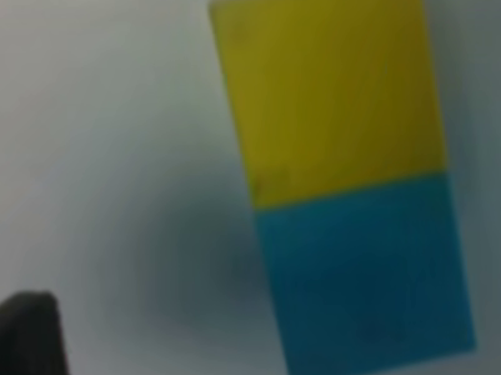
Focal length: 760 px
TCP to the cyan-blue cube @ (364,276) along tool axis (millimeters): 35
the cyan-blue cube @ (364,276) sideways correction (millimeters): right 10
